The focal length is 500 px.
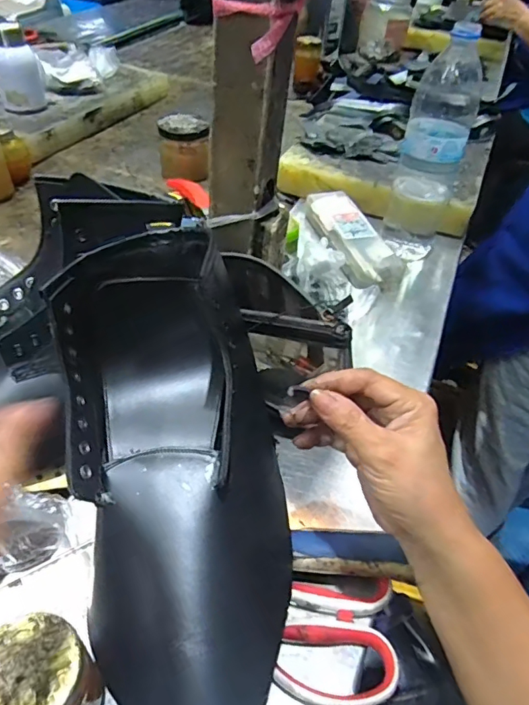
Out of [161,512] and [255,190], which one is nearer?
[161,512]

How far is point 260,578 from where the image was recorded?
13.57 inches

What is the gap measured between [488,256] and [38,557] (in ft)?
2.402

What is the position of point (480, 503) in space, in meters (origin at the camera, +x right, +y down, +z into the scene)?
(0.394, 0.276, 0.910)

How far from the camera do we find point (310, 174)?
0.794m

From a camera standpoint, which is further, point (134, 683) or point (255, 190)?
point (255, 190)

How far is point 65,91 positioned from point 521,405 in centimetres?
100.0

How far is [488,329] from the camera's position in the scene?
0.783 m

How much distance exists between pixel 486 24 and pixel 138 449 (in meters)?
1.680

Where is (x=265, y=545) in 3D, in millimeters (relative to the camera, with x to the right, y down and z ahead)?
(1, 139, 357)

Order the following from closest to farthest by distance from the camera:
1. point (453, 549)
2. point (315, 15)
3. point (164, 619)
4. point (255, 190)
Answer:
point (453, 549) → point (164, 619) → point (255, 190) → point (315, 15)

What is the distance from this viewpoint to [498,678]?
0.278 meters

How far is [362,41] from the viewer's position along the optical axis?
150.9 centimetres

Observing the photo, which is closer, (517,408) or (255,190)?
(255,190)

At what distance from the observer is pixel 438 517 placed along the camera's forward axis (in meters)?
0.268

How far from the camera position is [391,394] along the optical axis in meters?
0.290

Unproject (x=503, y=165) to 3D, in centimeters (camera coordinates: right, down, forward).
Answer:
(83.8, -65.5, 177.9)

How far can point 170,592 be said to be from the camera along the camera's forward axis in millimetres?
312

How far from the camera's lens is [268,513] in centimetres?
36.8

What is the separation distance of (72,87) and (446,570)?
1.060m

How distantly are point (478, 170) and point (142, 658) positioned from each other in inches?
31.64

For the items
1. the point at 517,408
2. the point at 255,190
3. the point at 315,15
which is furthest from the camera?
the point at 315,15

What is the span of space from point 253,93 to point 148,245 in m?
0.153
